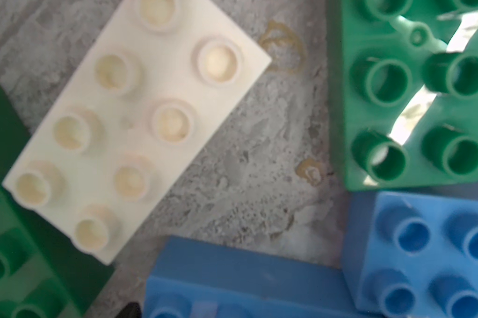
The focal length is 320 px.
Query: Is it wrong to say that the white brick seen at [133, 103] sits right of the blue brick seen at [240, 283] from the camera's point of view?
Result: Yes.
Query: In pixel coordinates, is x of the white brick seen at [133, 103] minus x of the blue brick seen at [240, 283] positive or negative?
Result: Negative.
